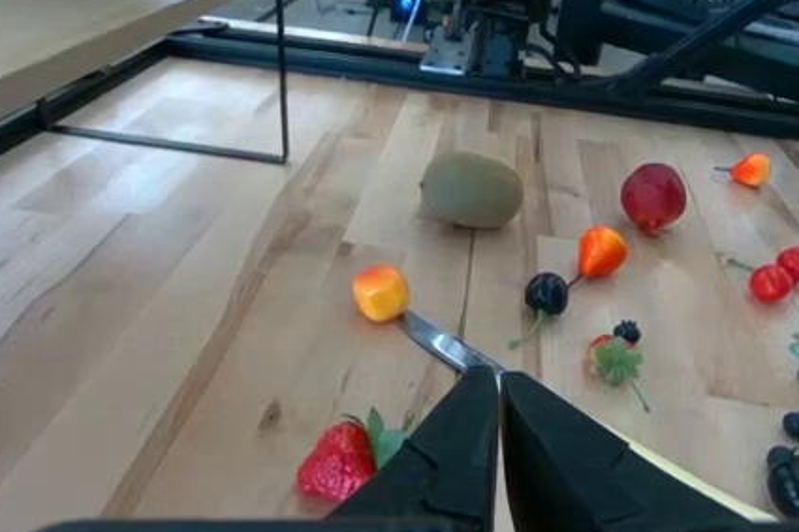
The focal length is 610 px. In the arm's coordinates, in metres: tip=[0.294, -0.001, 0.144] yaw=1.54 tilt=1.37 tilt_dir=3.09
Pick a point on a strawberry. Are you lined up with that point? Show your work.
Strawberry: at (337, 465)
Where the gripper would land, going straight down: below the picture
Offset right in the picture ≈ -0.039 m
Offset up in the picture ≈ 0.084 m
Picture right, in the arm's axes = (cos(yaw), sin(yaw)) = (cos(1.54), sin(1.54)) = (0.031, 1.000)
Picture up, in the arm's axes = (-sin(yaw), cos(yaw)) = (-1.000, 0.031)
Move = offset right × picture right + offset up × picture up = -0.039 × (0.031, 1.000) + 0.084 × (-1.000, 0.031) = (-0.085, -0.036) m
New position = tip + move = (0.294, -0.001) + (-0.085, -0.036) = (0.209, -0.037) m
Distance to move = √((-0.085)² + (-0.036)²) = 0.092 m
Lined up (within 0.02 m)? 0.092 ≥ 0.02, so no
